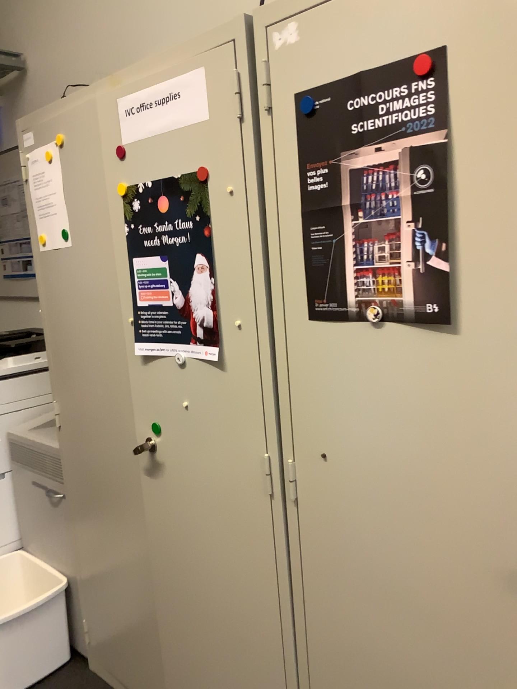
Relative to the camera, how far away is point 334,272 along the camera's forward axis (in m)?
1.06

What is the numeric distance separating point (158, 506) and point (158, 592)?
28 cm

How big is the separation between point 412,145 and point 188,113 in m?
0.55

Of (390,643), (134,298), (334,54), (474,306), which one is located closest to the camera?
(474,306)

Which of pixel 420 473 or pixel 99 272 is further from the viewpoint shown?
pixel 99 272

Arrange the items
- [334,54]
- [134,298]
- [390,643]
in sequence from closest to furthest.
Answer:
1. [334,54]
2. [390,643]
3. [134,298]

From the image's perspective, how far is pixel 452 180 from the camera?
877 millimetres

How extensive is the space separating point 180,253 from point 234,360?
11.1 inches

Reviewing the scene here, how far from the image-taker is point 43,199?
1.75m

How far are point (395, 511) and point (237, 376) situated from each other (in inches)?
17.4

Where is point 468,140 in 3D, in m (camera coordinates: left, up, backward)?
(-0.31, 0.29, -0.85)

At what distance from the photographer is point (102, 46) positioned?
7.45 feet

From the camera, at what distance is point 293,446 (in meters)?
1.21

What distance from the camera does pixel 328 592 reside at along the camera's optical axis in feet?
3.95

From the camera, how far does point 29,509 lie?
2232mm

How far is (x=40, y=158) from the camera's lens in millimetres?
1716

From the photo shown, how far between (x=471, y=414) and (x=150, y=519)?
1.01 m

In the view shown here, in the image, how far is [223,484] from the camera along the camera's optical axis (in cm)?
137

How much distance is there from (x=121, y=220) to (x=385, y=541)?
98cm

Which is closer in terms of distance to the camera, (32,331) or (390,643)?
(390,643)

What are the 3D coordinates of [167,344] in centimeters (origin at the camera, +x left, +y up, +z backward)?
(22, -2, -141)

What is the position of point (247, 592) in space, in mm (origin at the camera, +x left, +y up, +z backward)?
(23, -615, -1378)

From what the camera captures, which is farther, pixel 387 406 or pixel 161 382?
pixel 161 382
